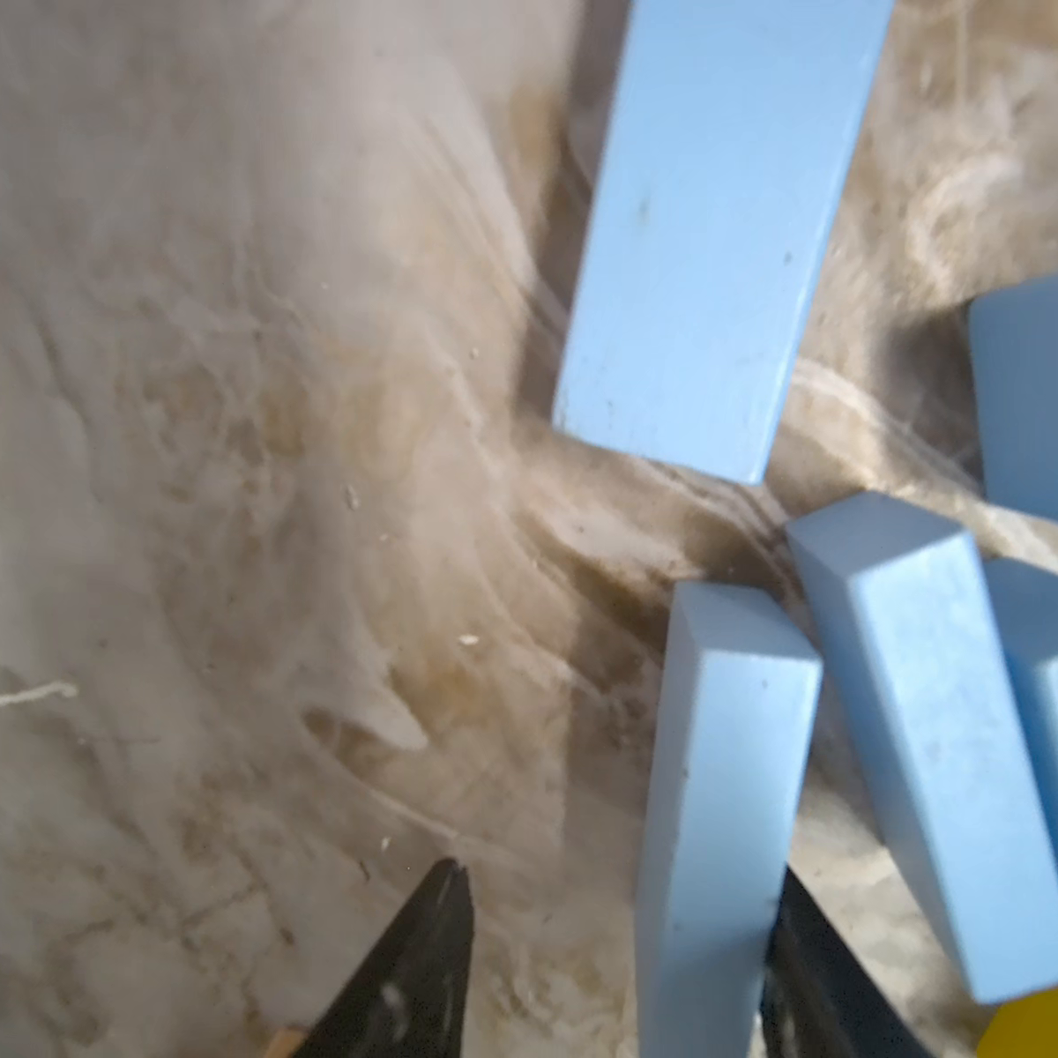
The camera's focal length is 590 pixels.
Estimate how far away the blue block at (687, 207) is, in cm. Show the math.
True size ≈ 2.7 cm
Edge pixels: (596, 184), (825, 243)
Apparent size = √((825 − 596)² + (243 − 184)²) = 236 px
Distance = focal length × true size ÷ apparent size = 590 × 2.7 ÷ 236 = 6.8 cm
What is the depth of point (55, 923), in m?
0.108
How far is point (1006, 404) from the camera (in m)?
0.082
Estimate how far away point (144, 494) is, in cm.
9.2
